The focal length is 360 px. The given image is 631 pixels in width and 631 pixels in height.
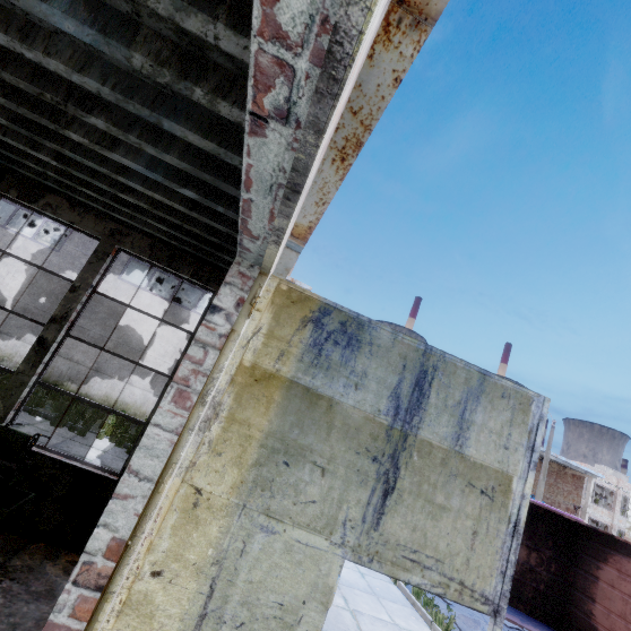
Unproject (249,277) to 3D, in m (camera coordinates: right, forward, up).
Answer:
(-0.56, 3.07, 0.32)

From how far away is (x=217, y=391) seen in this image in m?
2.83

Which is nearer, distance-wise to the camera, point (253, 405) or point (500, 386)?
point (253, 405)

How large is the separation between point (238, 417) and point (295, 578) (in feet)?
3.93

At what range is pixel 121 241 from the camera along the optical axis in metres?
5.98

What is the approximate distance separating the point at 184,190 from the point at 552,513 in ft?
45.5

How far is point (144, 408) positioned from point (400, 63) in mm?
15541

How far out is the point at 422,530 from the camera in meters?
2.85

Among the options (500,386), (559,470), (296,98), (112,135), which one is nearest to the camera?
(296,98)

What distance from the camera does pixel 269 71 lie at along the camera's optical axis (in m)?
1.15

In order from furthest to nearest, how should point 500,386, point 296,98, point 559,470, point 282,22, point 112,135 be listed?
point 559,470 > point 112,135 > point 500,386 > point 296,98 > point 282,22

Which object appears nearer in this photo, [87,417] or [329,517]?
[329,517]

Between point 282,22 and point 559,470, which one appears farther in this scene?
point 559,470

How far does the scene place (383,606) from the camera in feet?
25.5

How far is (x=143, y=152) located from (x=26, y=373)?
12.9 ft

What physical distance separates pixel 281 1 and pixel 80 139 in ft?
11.9

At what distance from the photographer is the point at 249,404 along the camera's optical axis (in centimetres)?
284

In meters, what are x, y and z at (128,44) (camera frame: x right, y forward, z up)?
(-1.13, 2.17, 1.65)

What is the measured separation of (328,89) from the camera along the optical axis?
43.1 inches

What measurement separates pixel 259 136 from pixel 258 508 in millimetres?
2487

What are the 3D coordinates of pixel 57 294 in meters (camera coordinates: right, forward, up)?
(-10.27, 14.64, 0.86)

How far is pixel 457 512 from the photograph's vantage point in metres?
2.92

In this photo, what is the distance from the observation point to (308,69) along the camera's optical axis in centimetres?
109
